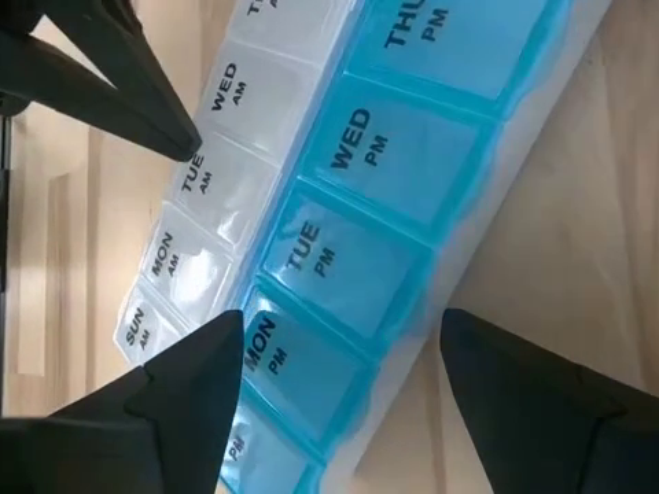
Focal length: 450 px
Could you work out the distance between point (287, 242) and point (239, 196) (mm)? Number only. 22
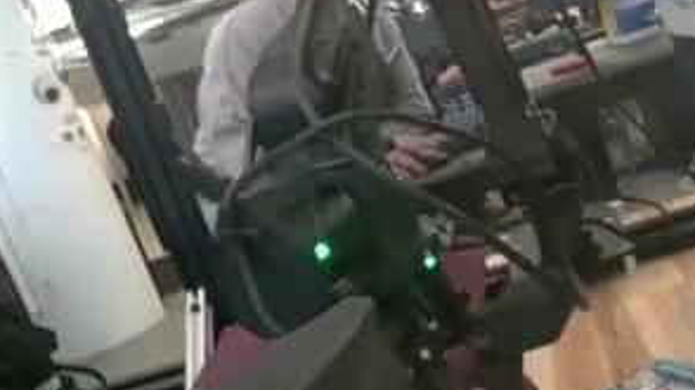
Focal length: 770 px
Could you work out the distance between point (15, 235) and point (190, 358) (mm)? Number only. 3549
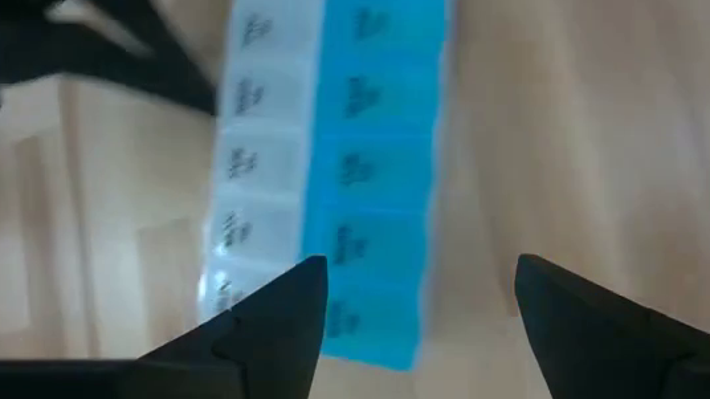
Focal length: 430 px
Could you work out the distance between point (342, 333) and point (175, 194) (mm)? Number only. 126
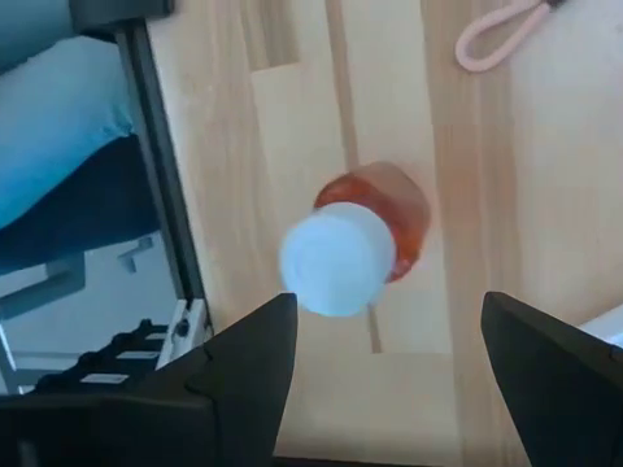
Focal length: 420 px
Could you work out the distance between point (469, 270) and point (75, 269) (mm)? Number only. 788
